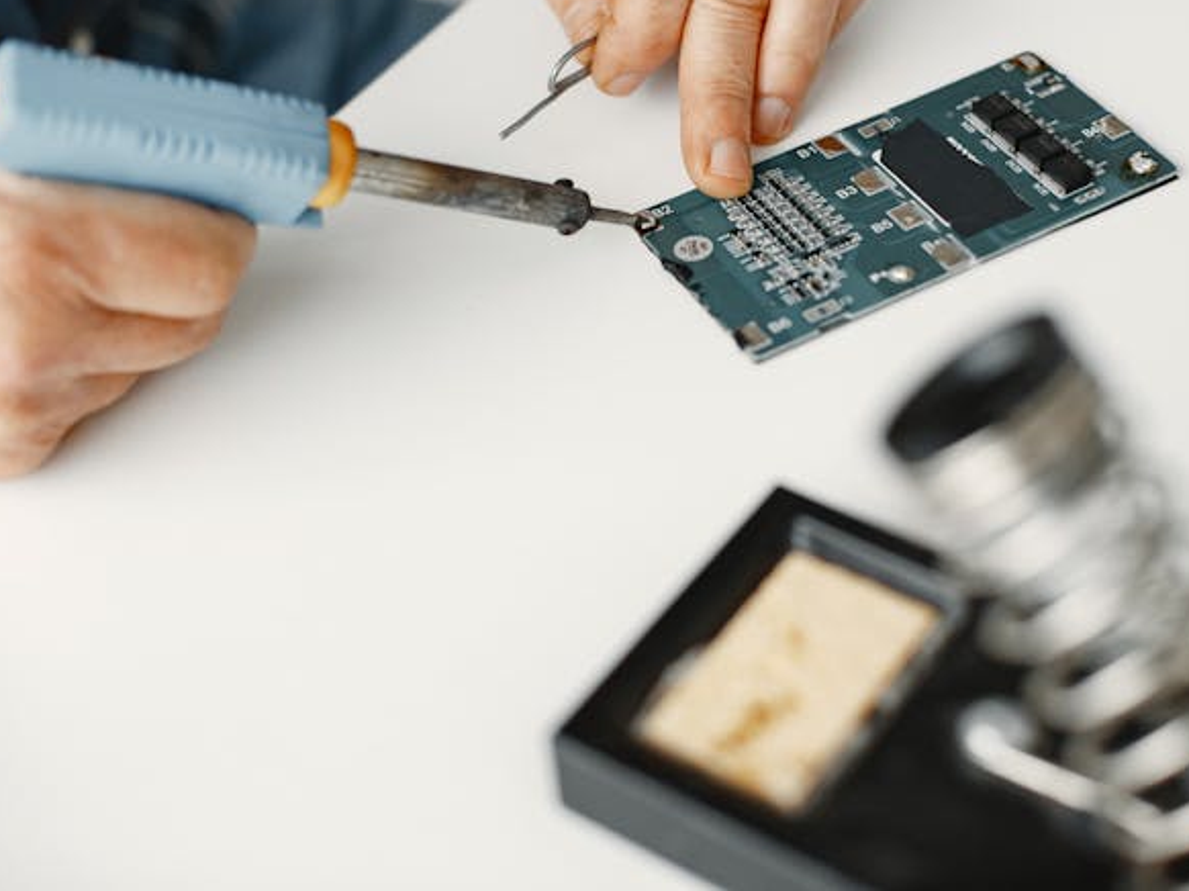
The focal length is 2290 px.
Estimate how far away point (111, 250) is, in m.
0.58
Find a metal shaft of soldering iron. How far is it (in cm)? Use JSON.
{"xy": [479, 193], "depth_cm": 62.5}
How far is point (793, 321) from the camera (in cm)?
62.3
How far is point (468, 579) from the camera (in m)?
0.57
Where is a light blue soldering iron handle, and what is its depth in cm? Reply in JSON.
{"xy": [150, 131], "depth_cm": 55.7}
